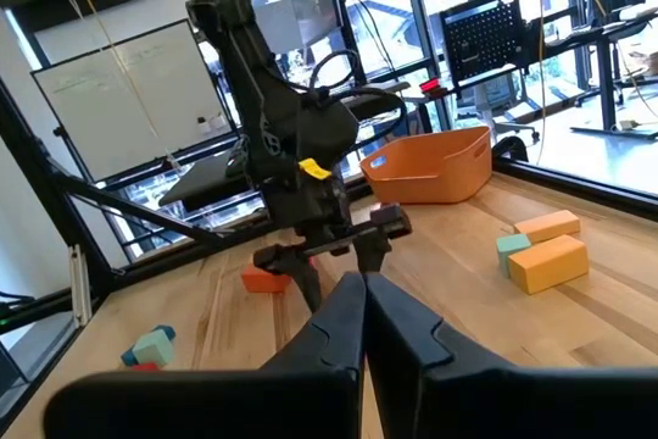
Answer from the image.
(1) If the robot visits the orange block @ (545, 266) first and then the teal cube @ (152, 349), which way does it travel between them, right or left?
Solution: left
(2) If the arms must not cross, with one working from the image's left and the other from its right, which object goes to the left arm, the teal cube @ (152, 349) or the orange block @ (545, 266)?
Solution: the teal cube
